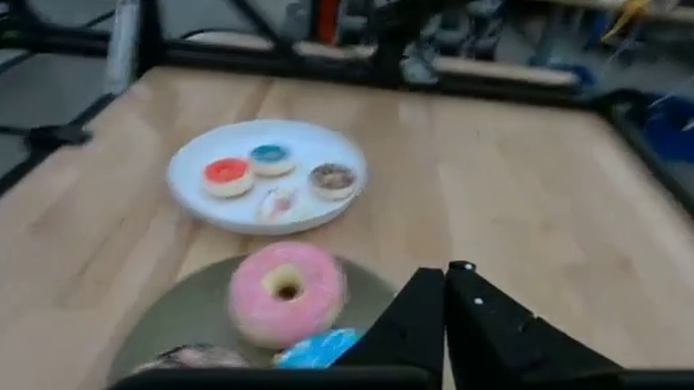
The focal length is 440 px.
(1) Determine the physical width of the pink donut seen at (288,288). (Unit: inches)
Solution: About 3.3 in.
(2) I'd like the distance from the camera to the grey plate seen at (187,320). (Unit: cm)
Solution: About 30.8 cm.
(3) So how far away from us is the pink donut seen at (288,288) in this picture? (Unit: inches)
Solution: About 12.7 in.
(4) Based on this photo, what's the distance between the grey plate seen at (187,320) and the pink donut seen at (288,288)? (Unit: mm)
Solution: About 73 mm.
